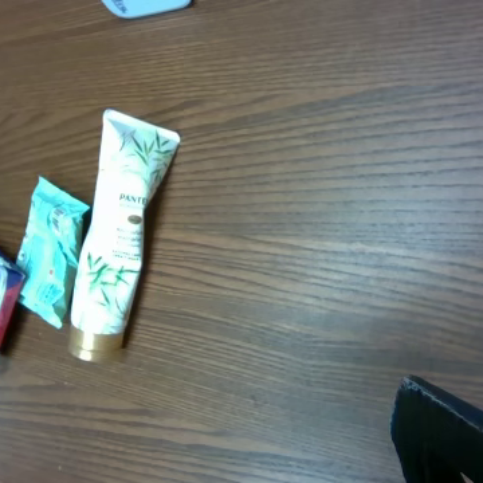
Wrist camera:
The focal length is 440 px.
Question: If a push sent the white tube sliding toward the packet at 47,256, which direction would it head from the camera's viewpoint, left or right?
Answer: left

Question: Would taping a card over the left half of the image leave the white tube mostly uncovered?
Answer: no

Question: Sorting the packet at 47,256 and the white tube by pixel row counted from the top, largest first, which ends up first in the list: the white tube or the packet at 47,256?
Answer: the packet

